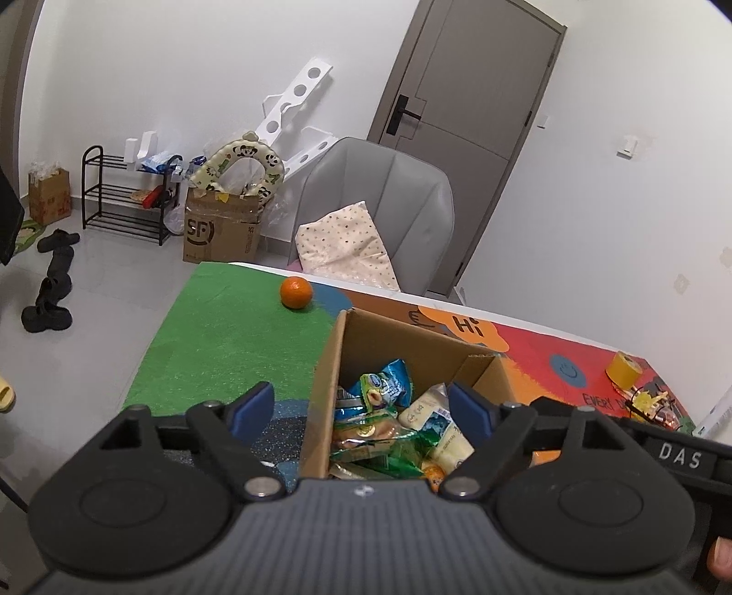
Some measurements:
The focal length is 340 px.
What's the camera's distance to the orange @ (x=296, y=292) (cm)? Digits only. 43.0
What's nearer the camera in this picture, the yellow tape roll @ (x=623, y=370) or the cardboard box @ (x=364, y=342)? cardboard box
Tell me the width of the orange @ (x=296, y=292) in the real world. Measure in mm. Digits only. 42
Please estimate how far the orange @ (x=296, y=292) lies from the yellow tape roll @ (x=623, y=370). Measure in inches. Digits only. 26.1
